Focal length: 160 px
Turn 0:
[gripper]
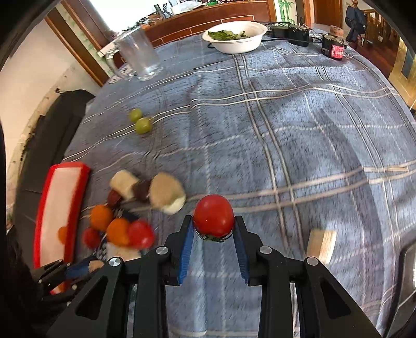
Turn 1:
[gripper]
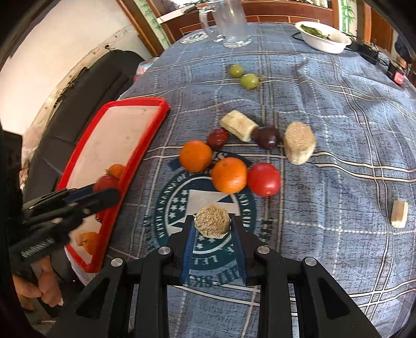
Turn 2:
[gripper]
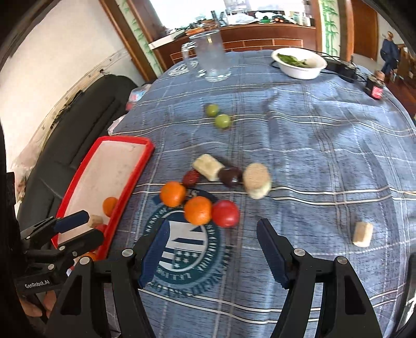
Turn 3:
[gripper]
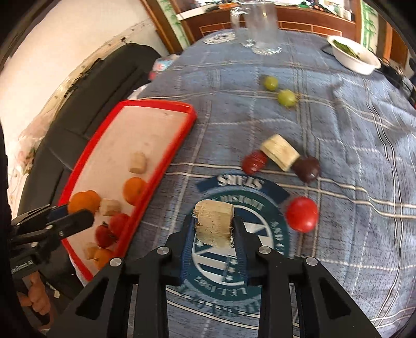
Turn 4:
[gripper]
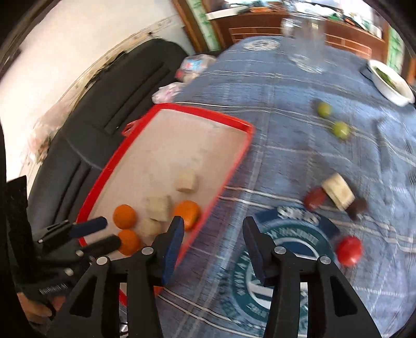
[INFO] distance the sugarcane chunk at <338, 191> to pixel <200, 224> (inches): 6.0
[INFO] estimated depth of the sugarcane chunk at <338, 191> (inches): 5.1
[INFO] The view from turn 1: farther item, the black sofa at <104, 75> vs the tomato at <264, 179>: black sofa
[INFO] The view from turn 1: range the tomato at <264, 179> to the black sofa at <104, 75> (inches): 47.2
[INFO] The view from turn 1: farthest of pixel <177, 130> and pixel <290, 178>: pixel <177, 130>
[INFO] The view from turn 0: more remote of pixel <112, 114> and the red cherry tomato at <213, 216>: pixel <112, 114>
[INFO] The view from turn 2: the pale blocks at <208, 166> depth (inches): 8.3
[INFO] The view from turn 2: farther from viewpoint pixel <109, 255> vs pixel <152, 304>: pixel <109, 255>
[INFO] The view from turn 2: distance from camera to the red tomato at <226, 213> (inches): 6.9
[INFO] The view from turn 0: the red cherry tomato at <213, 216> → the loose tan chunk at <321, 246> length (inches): 3.6
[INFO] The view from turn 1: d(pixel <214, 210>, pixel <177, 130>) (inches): 6.1
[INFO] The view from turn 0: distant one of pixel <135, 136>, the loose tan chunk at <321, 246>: pixel <135, 136>
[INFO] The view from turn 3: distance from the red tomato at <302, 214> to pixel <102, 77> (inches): 45.4
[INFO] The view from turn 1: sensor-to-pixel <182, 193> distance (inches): 7.2
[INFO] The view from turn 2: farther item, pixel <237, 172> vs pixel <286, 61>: pixel <286, 61>
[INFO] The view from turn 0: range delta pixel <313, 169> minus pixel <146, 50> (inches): -4.7
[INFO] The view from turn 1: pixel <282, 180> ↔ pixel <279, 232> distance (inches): 2.1
